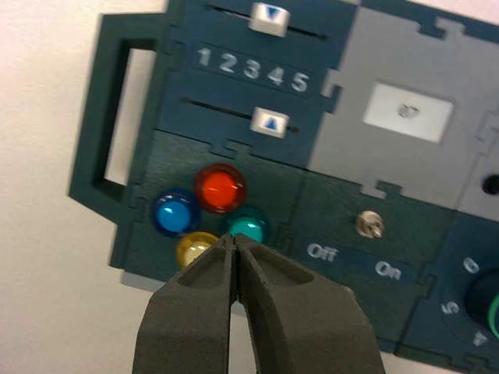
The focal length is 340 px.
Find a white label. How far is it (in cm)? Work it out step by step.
Location: (411, 113)
Edge pixels: (369, 102), (447, 123)
Apparent size = sqrt((447 - 369)^2 + (123 - 102)^2) = 81 px
Physical size ≈ 4.2 cm
Depth = focal length * physical size / apparent size = 340 * 4.2 / 81 = 17.6 cm
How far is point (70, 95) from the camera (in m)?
0.295
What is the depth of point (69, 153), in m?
0.306
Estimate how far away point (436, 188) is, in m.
0.177
